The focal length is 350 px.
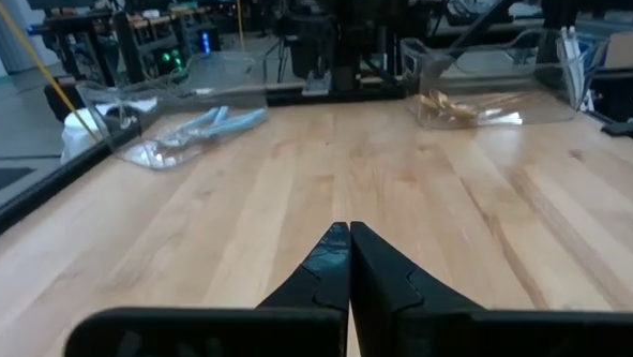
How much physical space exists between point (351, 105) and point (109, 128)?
1.328 feet

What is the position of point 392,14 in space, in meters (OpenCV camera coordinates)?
(0.100, -0.215, 0.457)

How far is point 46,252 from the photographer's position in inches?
13.06

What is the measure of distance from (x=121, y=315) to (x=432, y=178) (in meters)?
0.387

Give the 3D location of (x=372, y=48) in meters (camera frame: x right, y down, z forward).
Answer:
(0.104, -0.241, 0.648)

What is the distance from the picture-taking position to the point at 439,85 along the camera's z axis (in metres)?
0.538

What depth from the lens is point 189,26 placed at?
3.950 m

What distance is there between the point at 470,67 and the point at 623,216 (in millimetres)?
349

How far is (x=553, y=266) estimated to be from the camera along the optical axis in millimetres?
262

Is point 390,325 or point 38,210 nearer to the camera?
point 390,325

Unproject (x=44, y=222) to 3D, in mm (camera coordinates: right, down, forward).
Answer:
(-303, 49, 380)

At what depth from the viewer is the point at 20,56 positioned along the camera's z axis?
459.7 cm

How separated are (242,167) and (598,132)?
47.3 cm

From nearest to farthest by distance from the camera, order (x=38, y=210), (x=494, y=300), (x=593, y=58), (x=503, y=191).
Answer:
(x=494, y=300), (x=503, y=191), (x=38, y=210), (x=593, y=58)

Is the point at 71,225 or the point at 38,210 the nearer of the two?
the point at 71,225

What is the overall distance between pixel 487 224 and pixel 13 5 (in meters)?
5.327

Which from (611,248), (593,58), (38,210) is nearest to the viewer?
(611,248)

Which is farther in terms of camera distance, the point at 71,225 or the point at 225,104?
the point at 225,104

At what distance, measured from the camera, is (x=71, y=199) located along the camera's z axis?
1.375ft

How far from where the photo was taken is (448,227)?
31.3 cm

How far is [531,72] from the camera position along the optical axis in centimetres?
54.0

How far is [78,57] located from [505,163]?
413.7 cm

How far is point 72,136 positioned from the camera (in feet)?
5.078
